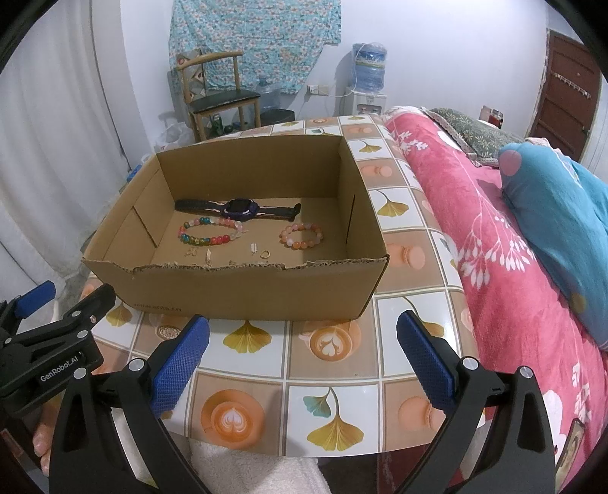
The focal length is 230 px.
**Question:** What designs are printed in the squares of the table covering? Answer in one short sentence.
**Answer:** The squares show yellow fan-shaped leaves and cups of coffee with latte art.

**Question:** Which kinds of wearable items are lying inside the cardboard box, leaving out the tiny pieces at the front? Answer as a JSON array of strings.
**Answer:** ["watch", "beaded bracelets"]

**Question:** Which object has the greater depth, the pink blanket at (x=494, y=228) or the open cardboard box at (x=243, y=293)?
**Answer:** The pink blanket

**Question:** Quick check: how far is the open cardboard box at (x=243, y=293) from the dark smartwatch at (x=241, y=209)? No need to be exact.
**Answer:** 18 cm

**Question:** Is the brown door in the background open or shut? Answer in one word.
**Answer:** Shut

